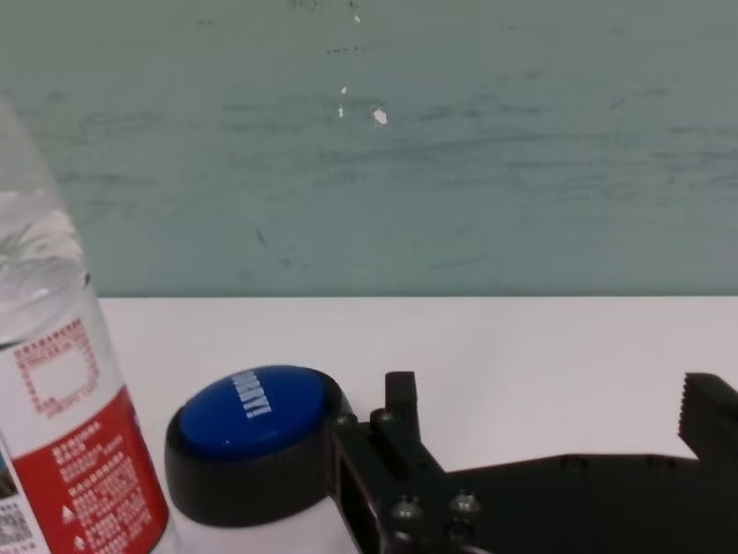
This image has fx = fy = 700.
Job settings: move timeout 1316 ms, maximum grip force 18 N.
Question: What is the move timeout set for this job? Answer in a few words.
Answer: 1316 ms

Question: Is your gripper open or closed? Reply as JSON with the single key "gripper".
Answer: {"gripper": "open"}

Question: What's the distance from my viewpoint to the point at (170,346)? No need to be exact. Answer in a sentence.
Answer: I'd estimate 18 in.

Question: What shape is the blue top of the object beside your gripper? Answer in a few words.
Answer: Round and domed

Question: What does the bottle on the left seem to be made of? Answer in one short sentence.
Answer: It seems to be made of clear plastic.

